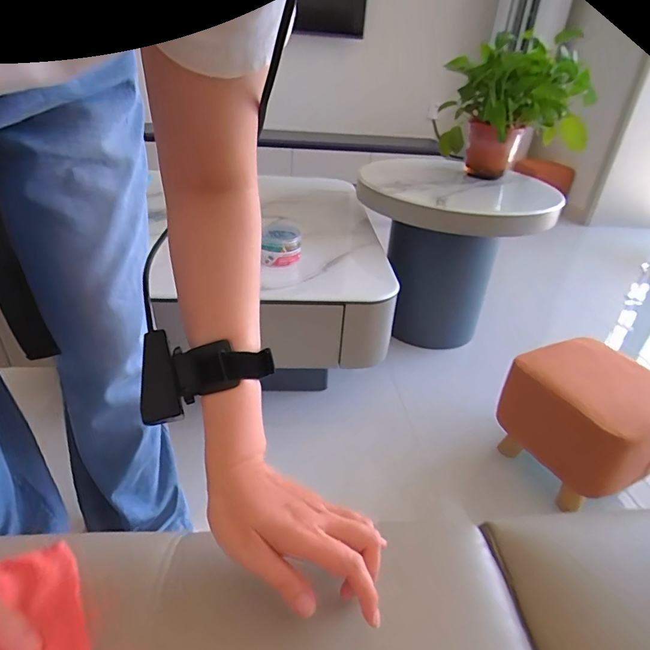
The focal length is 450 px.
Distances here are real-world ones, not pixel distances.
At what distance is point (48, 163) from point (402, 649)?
20.00 inches

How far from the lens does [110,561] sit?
1.166 ft

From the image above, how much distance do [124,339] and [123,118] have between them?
24.2cm

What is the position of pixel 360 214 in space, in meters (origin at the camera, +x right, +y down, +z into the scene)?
(0.109, -0.335, 1.360)

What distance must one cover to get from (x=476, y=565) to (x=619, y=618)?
0.386 ft

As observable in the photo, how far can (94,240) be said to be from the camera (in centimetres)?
47.5

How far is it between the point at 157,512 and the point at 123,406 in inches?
9.53

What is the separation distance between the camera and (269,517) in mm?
297

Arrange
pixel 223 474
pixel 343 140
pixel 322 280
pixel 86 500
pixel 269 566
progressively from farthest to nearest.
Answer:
pixel 343 140
pixel 322 280
pixel 86 500
pixel 223 474
pixel 269 566

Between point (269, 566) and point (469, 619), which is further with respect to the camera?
point (469, 619)

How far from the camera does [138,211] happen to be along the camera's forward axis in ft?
1.66

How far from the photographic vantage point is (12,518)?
0.59 m

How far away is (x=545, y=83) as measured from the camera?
1.03 metres

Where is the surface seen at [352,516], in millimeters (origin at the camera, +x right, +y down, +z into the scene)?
(20, 140, 326)

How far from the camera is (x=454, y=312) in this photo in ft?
4.34

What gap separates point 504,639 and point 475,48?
9.085ft

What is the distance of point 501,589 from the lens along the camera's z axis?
0.36 meters

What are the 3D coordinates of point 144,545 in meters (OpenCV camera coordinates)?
(-0.153, 0.186, 0.377)

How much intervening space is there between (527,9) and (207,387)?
2452mm

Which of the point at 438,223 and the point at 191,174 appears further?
the point at 438,223

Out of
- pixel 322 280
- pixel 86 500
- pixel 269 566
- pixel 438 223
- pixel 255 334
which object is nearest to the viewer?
pixel 269 566

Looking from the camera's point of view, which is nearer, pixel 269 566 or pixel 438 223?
pixel 269 566

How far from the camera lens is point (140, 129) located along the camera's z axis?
50.1cm
